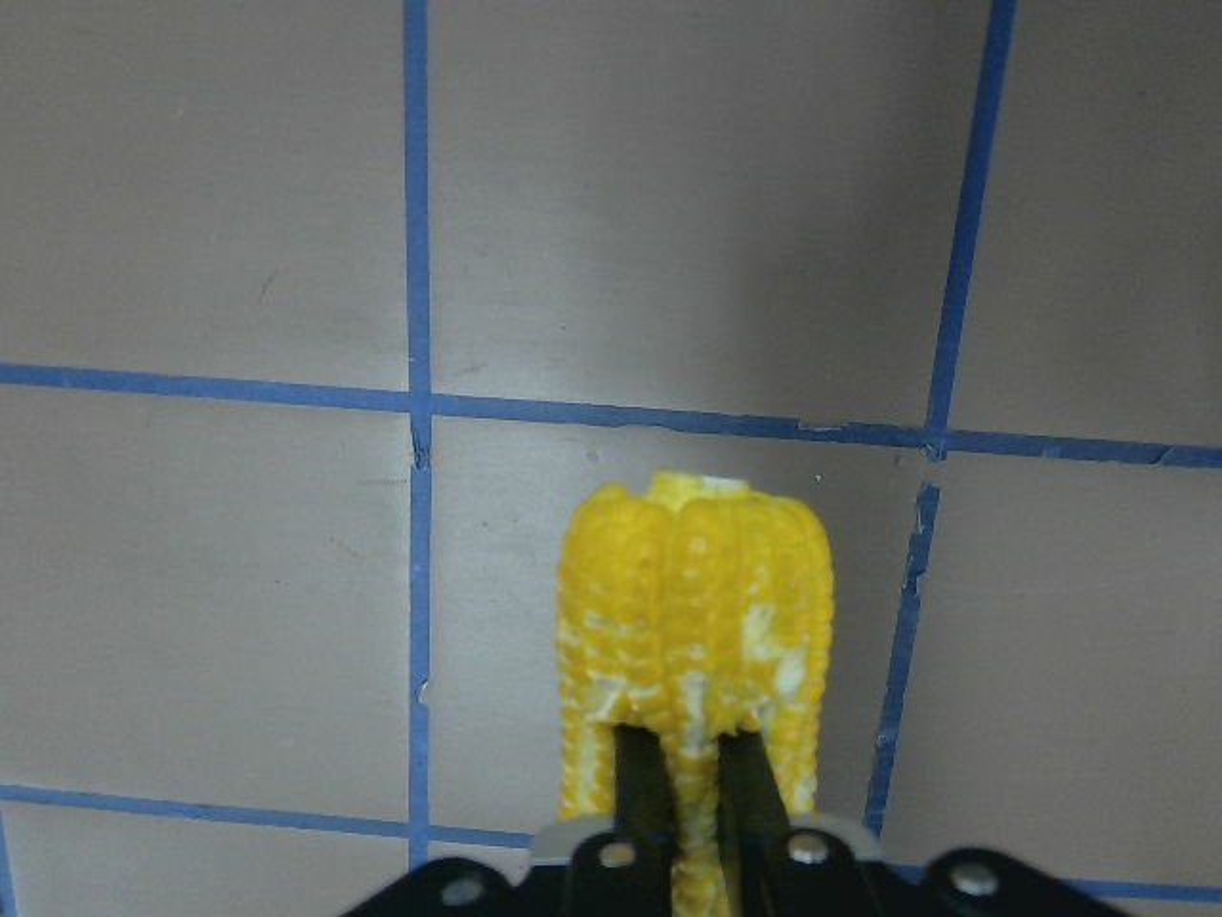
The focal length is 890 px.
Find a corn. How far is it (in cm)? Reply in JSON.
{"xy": [694, 591], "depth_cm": 14.3}
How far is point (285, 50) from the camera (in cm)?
37.3
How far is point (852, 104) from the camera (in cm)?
36.8
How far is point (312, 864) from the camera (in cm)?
48.7
